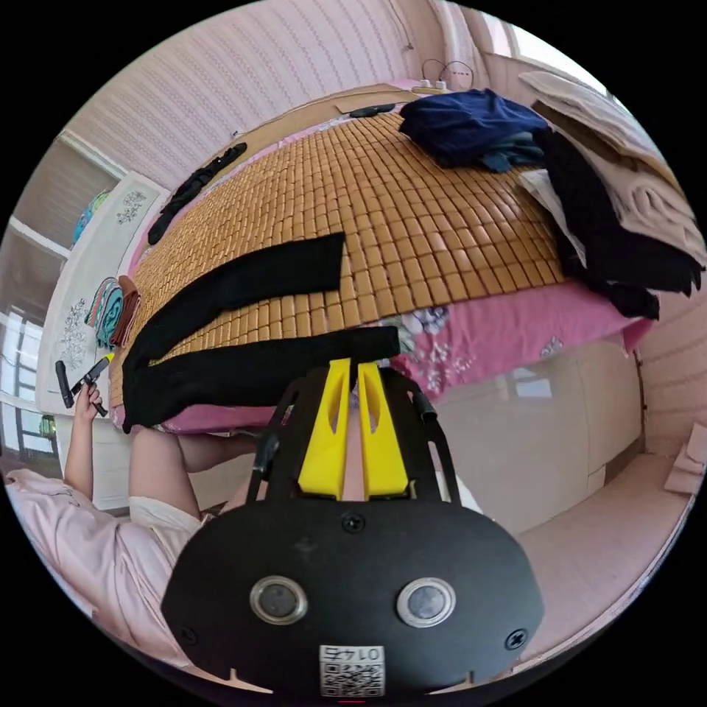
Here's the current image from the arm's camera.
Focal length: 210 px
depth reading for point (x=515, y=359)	22.2 cm.
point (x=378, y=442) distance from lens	7.1 cm.
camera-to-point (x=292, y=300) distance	29.6 cm.
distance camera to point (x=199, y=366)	31.1 cm.
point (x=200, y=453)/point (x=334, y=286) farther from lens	Point (x=200, y=453).
